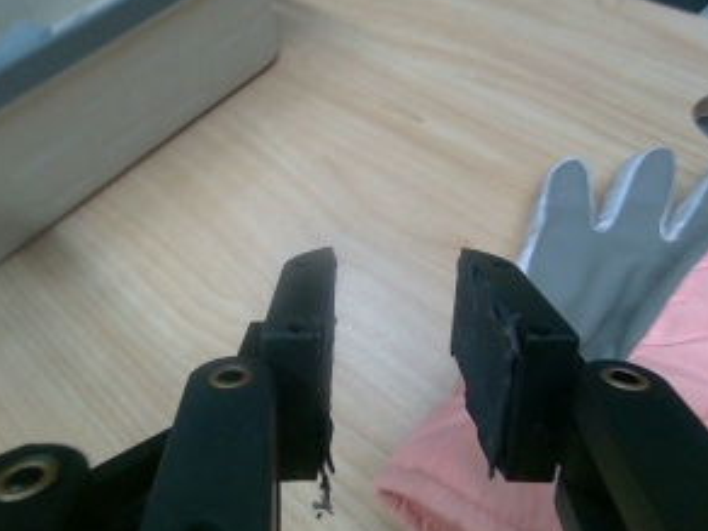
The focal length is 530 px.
* **further back: the tray wall at (49, 139) or the spot at pixel (158, 483):** The tray wall at (49, 139)
* **depth of the spot at pixel (209, 173):** 297 mm
* **nearer item, the spot at pixel (539, 265) vs the spot at pixel (427, 66):** The spot at pixel (539, 265)
* **distance between the spot at pixel (427, 66) and the tray wall at (49, 139):** 223 mm
